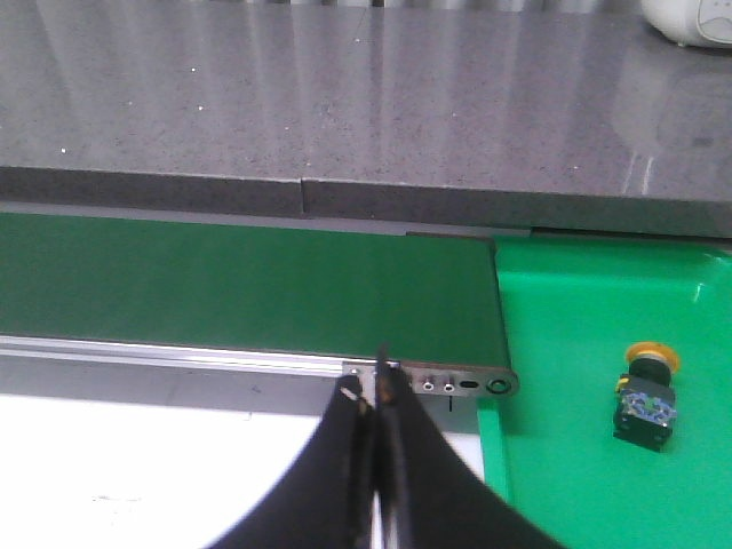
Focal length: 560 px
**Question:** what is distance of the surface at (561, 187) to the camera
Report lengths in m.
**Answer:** approx. 0.523 m

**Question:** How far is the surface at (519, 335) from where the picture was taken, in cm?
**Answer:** approx. 50.3 cm

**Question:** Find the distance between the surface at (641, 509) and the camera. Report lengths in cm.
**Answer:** approx. 37.4 cm

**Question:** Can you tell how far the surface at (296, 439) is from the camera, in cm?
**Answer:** approx. 42.0 cm

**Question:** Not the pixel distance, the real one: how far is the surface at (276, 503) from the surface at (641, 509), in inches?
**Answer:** approx. 15.1 in

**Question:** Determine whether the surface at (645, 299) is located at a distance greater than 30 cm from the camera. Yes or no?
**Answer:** yes

